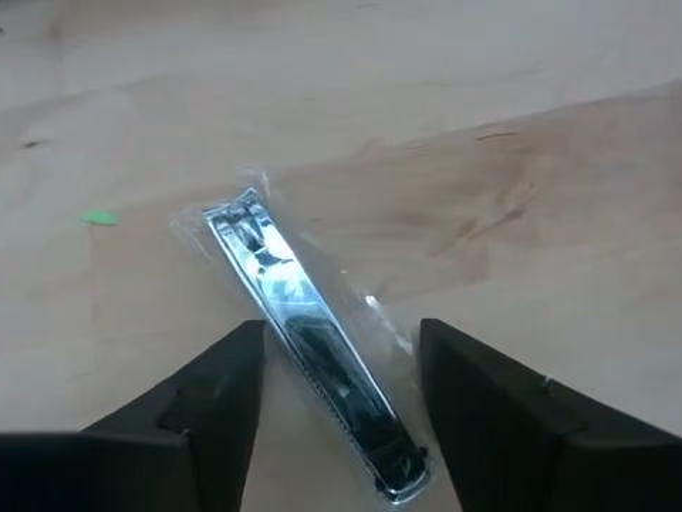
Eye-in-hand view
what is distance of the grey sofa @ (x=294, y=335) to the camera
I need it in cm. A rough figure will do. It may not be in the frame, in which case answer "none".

none

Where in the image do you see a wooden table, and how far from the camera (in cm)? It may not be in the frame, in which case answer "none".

(x=532, y=187), 12 cm

